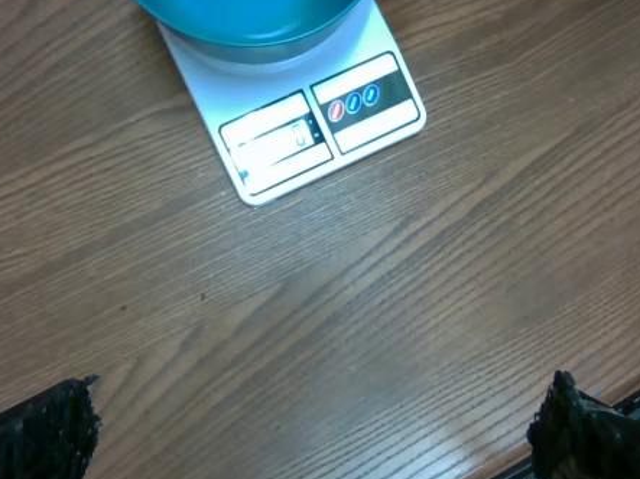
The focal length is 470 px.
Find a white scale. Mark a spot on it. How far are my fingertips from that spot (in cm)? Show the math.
Where the fingertips would meet: at (320, 407), depth ≈ 9.5 cm
White scale: at (302, 113), depth ≈ 34.0 cm
Ahead = object depth - fingertip depth = 34.0 - 9.5 = 24.5 cm
Right of the fingertips ≈ -1.5 cm
Down from the fingertips ≈ -12.7 cm
Straight-line distance = sqrt(ahead^2 + right^2 + down^2) = sqrt(24.5^2 + (-1.5)^2 + (-12.7)^2) = 27.6 cm
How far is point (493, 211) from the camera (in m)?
0.364
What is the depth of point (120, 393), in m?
0.337
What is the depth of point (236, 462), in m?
0.339
